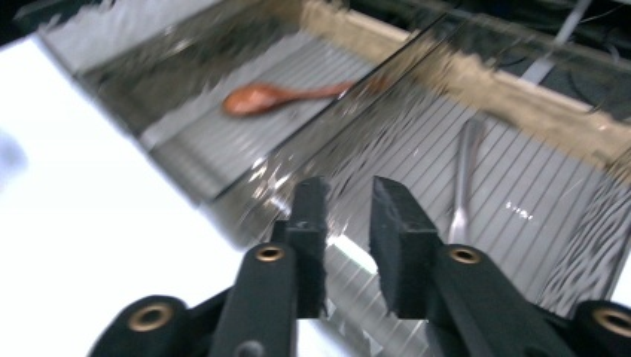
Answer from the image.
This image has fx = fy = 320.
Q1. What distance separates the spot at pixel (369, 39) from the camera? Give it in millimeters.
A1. About 351 mm from the camera.

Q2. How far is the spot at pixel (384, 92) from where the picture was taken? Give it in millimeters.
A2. I'd estimate 237 mm.

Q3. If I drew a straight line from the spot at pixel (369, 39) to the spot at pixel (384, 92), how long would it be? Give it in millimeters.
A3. Close to 144 mm.

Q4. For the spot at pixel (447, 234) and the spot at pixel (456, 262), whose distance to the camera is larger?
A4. The spot at pixel (447, 234), I'd say.

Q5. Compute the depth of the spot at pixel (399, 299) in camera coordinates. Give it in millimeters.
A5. 77 mm from the camera.

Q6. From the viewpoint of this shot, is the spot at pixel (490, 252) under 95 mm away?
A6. No

